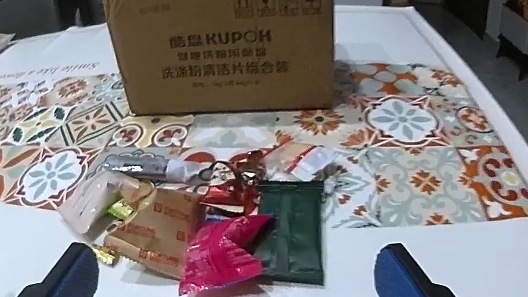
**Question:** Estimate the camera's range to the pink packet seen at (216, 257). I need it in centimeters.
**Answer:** 21.8 cm

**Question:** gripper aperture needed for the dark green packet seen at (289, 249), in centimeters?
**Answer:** 4.2 cm

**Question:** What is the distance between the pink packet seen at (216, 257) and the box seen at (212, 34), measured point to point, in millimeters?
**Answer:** 221 mm

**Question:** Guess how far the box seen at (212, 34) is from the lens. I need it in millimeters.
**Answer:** 352 mm

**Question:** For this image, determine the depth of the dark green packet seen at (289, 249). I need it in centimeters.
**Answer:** 24.4 cm

